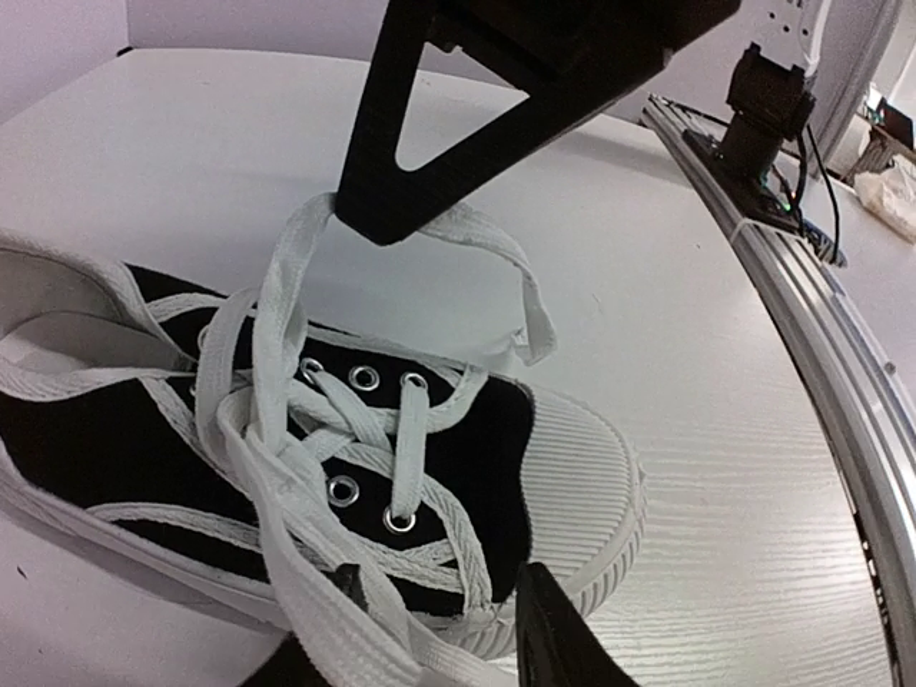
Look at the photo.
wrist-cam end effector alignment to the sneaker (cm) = 5.4 to the left, then 2.1 up
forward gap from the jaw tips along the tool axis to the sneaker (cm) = 2.0
